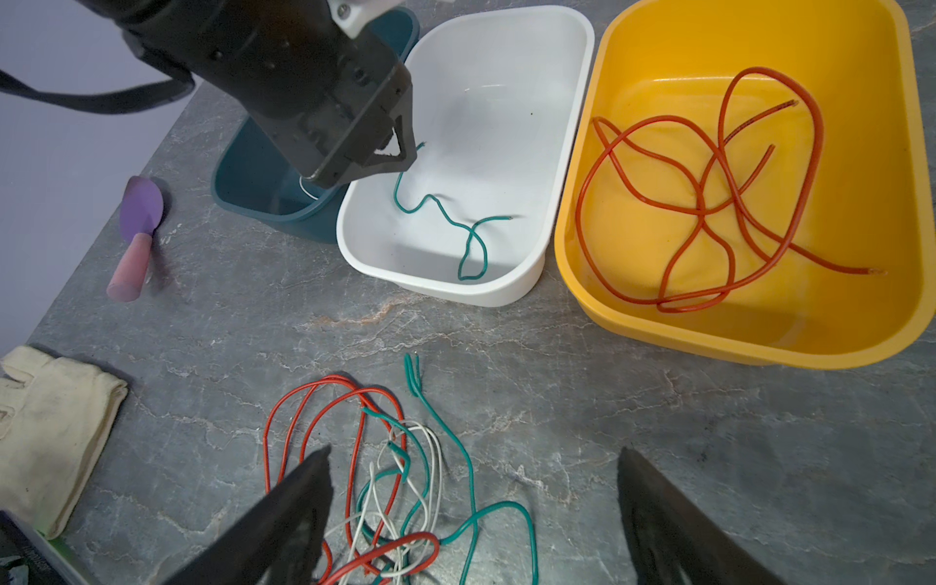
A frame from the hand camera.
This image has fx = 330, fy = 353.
Relative to my gripper, is the white plastic tub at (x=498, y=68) on the left or the right?
[1] left [2] right
Answer: [2] right
how far ahead of the gripper tips is the white plastic tub along its axis
[1] 31.4 cm [2] 17.8 cm [3] 10.1 cm
Answer: [1] 31.4 cm
